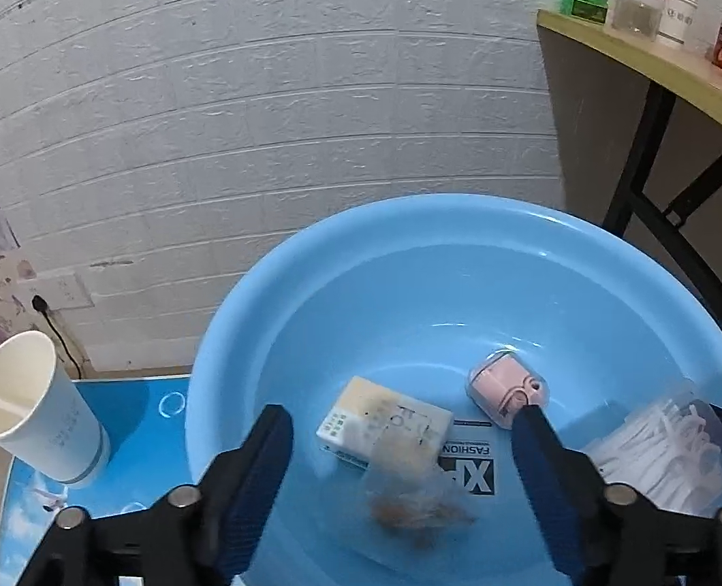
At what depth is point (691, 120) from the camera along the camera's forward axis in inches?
16.07

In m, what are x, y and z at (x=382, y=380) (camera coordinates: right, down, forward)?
(0.013, 0.054, 0.252)

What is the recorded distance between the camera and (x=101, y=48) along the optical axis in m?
0.41

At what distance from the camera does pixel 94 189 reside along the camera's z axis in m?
0.55

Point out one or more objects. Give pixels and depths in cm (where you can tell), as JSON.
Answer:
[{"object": "pink earbud case", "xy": [506, 394], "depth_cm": 22.3}, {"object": "clear snack bag", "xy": [411, 496]}, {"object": "white card box", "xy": [378, 422], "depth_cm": 21.4}, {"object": "paper cup", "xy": [36, 414]}, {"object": "blue basin", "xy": [240, 387], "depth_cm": 16.9}]

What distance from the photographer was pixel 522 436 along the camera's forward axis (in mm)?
101

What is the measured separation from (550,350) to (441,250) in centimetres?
9.7

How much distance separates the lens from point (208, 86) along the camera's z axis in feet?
1.57

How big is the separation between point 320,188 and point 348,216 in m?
0.40

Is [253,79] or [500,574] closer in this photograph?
[500,574]

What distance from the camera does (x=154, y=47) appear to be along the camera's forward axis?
426mm

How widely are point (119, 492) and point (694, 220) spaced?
683mm

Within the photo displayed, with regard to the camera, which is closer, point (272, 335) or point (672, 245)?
point (272, 335)

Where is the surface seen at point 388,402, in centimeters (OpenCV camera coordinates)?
(1.5, 6.0, 22.4)

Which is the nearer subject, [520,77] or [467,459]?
[467,459]

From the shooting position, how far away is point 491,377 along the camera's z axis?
230 mm

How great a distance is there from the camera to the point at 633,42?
0.989ft

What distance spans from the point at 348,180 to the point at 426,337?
40.2 centimetres
